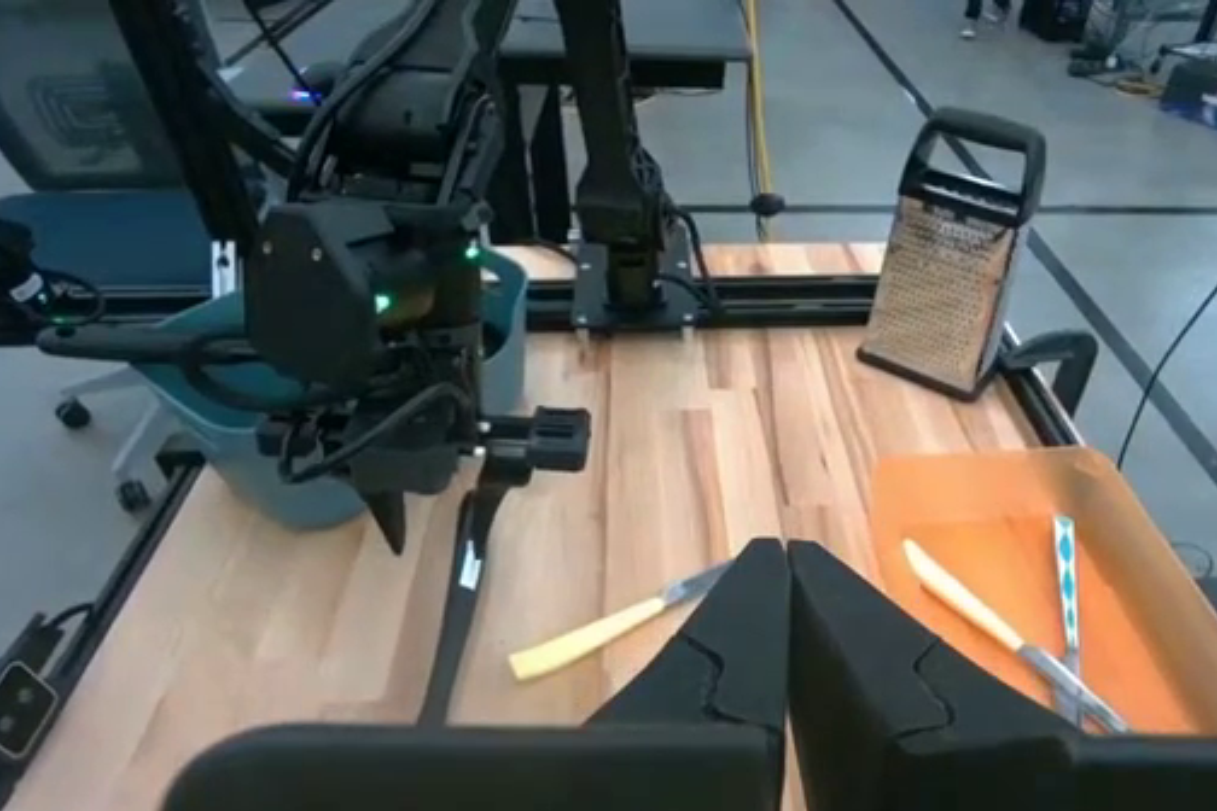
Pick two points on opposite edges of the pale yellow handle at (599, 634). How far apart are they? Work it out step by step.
Physical span ≈ 10.7 cm
Edge pixels: (513, 670), (662, 609)
Apparent span = sqrt((662 - 513)^2 + (670 - 609)^2) = 161 px
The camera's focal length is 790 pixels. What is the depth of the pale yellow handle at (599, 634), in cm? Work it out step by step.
Distance = focal length * physical span / apparent span = 790 * 10.7 / 161 = 52.5 cm
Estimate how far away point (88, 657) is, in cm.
51.1
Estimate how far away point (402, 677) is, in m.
0.509
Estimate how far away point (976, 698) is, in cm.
6.4
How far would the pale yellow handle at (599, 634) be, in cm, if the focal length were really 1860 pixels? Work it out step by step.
Distance = focal length * physical span / apparent span = 1860 * 10.7 / 161 = 123.6 cm
